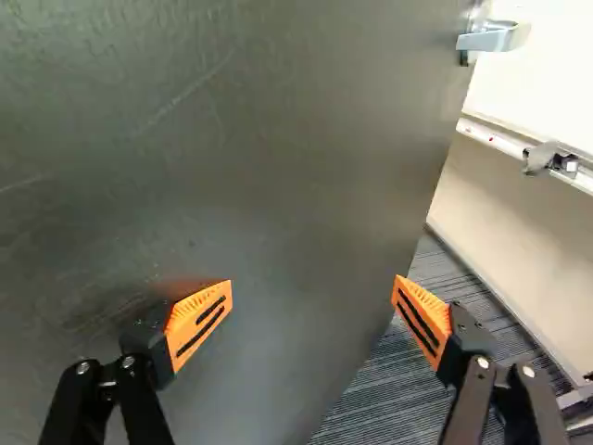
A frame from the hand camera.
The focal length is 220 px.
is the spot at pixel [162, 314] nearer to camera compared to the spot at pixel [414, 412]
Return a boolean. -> true
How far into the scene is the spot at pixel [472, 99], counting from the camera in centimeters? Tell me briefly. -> Maybe 88.0 centimeters.
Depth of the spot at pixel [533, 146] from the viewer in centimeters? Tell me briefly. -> Maybe 70.0 centimeters.
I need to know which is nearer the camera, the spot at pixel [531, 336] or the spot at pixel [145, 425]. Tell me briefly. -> That would be the spot at pixel [145, 425].
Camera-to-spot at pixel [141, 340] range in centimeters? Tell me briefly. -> I'd estimate 10.7 centimeters.
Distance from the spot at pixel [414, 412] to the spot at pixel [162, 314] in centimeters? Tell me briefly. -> I'd say 98.5 centimeters.
